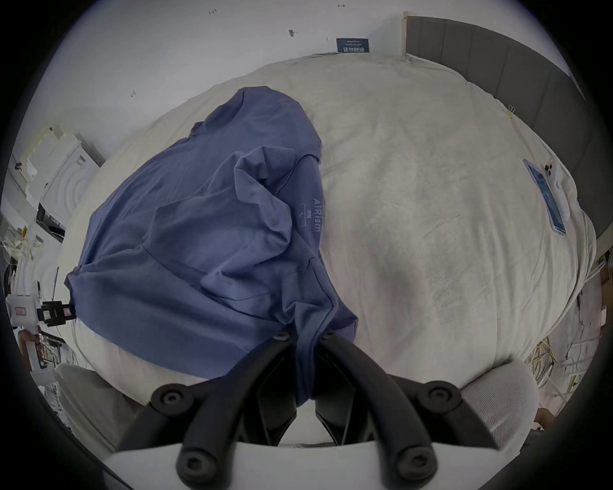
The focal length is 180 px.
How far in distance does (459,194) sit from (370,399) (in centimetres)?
20.3

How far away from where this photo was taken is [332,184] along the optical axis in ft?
0.55

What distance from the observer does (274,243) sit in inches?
5.61

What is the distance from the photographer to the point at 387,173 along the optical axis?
0.538 feet

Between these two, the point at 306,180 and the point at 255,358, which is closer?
the point at 255,358

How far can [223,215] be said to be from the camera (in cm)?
17.0

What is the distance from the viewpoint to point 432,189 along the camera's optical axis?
0.15m

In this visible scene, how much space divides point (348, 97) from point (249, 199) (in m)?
0.27

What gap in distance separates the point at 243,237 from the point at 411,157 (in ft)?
0.65

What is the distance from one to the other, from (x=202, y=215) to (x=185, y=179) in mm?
105

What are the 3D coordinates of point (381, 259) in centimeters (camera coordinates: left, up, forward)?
(-5.8, -1.1, 13.4)

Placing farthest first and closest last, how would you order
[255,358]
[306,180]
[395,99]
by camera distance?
1. [395,99]
2. [306,180]
3. [255,358]

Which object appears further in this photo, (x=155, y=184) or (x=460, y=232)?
(x=155, y=184)

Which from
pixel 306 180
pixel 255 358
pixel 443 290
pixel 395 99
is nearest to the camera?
pixel 255 358

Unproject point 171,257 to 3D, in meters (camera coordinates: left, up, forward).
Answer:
(0.154, -0.013, 0.170)

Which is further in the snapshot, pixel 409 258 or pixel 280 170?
pixel 280 170

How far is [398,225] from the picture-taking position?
0.14 metres

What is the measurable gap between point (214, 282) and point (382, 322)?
0.14 metres

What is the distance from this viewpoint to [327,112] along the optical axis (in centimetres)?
22.7

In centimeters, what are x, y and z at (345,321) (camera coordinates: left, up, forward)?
(-2.7, -5.4, 12.1)

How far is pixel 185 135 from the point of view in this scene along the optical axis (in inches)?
11.54

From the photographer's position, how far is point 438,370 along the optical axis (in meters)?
0.09

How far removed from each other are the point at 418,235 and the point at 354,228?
0.06 meters
